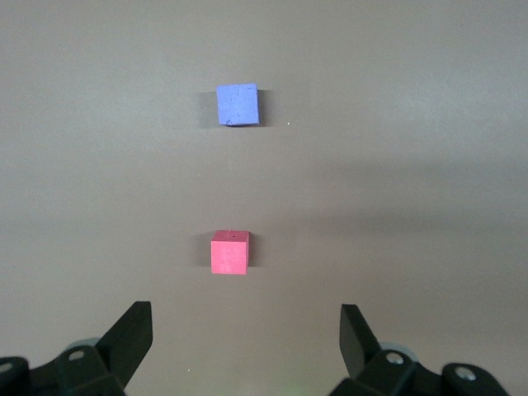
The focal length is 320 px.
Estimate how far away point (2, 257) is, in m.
0.61
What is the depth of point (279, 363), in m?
0.65
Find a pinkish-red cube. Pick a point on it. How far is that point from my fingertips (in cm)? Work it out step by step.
Where the fingertips would meet: pixel (246, 322), depth ≈ 16.4 cm
Pinkish-red cube: pixel (228, 252), depth ≈ 54.1 cm
Forward = object depth - fingertip depth = 54.1 - 16.4 = 37.7 cm
Right of the fingertips ≈ -5.3 cm
Down from the fingertips ≈ 2.3 cm
Straight-line distance = √(forward² + right² + down²) = √(37.7² + (-5.3)² + 2.3²) = 38.1 cm
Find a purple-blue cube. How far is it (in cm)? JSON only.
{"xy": [237, 106], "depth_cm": 49.3}
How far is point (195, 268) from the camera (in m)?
0.61
